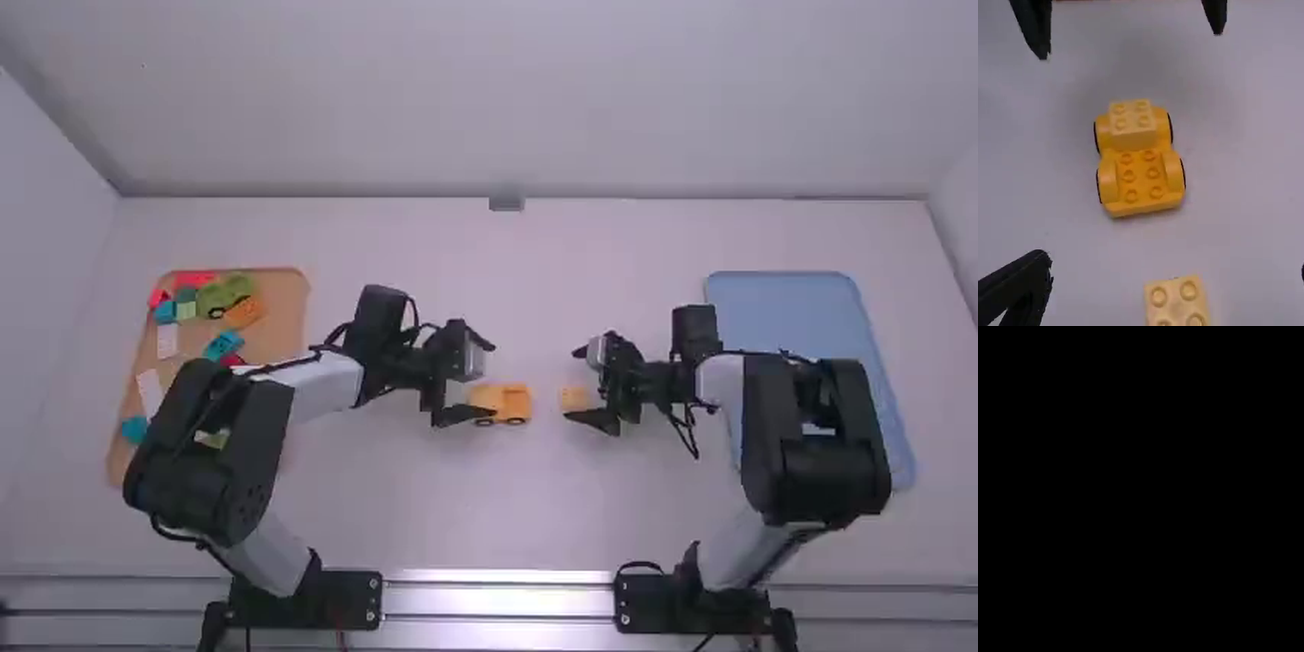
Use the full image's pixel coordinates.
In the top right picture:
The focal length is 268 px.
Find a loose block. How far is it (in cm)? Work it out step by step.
Pixel: (1177, 301)
Endpoints: (1145, 304), (1206, 300)
Span in pixels = √((1206 − 1145)² + (304 − 300)²) = 61 px
Real span ≈ 3.2 cm
Depth = focal length × real span ÷ span in pixels = 268 × 3.2 ÷ 61 = 14.1 cm
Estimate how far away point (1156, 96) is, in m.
0.272
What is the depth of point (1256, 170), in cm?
21.8
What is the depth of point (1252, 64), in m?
0.313
